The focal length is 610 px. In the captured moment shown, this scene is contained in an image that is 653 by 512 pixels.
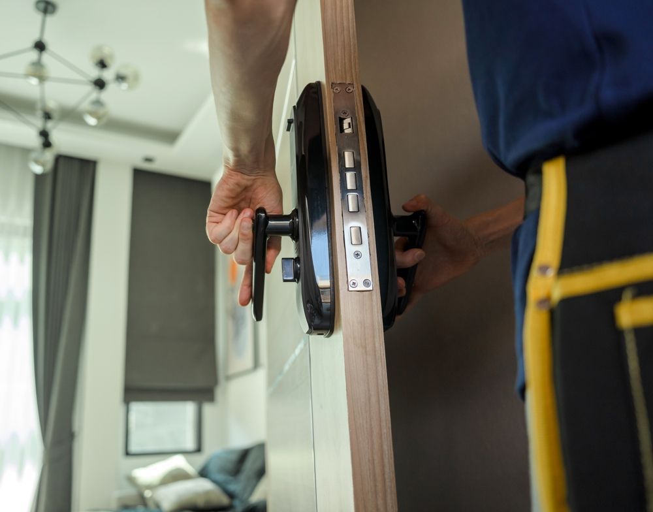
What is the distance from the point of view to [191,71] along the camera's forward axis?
13.5 ft

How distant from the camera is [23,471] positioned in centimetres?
414

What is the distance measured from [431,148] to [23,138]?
165 inches

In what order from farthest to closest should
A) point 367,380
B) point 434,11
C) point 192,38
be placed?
1. point 192,38
2. point 434,11
3. point 367,380

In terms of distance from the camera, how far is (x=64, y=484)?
4223mm

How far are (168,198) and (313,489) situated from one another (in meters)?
4.76

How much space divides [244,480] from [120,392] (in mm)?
1386

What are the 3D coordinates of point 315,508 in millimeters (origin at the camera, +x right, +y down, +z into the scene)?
(-13, 283, 684)

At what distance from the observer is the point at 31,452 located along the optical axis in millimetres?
4191

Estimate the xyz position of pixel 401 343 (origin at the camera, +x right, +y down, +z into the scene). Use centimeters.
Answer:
(14, 16, 113)

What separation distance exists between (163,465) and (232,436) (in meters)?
0.72

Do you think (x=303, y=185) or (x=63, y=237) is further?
(x=63, y=237)

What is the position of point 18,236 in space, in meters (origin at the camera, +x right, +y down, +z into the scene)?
(-2.26, -0.15, 4.47)

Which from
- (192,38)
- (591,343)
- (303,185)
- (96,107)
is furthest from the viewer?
(192,38)

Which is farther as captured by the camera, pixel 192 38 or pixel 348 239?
pixel 192 38

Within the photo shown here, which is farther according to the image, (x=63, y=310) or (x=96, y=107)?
(x=63, y=310)

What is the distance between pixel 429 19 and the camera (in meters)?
1.18

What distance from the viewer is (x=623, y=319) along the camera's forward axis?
0.33m

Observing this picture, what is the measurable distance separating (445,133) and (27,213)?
13.9ft

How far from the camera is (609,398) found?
336 mm

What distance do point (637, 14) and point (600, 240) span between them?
0.50 ft

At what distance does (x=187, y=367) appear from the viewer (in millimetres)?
4887

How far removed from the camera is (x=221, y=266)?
17.3ft
